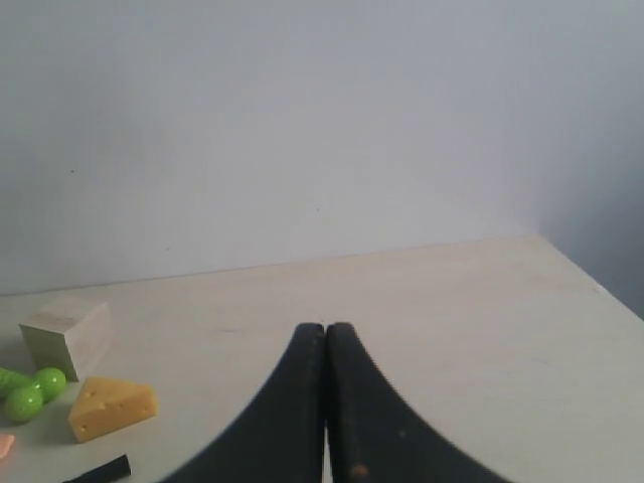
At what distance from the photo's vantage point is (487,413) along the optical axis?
45.1 centimetres

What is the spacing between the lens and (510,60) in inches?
24.49

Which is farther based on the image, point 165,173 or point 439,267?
point 439,267

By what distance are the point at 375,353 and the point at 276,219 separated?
23.9 centimetres

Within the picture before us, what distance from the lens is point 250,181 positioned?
650mm

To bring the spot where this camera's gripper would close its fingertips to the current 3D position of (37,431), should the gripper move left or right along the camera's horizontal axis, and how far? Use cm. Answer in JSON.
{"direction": "left", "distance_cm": 26.0}

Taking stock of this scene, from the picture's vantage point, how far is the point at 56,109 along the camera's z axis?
0.581 m

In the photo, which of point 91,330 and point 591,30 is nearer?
point 91,330

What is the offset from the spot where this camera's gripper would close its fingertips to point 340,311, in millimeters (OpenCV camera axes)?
(23, 76, 483)

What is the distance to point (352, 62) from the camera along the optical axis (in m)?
0.599

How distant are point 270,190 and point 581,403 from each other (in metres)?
0.420

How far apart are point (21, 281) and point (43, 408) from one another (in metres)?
0.252

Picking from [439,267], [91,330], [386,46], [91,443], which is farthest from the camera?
[439,267]

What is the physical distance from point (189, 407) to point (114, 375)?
0.102 metres

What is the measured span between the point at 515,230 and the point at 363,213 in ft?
0.770

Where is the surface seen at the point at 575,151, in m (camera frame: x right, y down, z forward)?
(0.352, -0.097, 0.691)

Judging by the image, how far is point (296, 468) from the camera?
6.3 cm

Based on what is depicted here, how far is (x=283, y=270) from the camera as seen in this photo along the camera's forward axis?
2.292 ft

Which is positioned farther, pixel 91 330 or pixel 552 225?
pixel 552 225

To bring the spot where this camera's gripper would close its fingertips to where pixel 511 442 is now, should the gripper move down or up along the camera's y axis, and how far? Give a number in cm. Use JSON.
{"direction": "down", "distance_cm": 15.2}

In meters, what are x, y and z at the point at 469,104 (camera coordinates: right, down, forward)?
(0.192, -0.151, 0.641)

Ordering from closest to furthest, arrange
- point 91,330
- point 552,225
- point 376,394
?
point 376,394 → point 91,330 → point 552,225

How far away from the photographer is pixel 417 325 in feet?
1.868

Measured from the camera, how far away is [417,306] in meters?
0.604

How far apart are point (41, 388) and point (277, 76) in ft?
1.355

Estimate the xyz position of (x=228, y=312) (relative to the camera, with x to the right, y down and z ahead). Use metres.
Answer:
(-0.113, 0.112, 0.613)

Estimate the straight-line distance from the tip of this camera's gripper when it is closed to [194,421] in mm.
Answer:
390
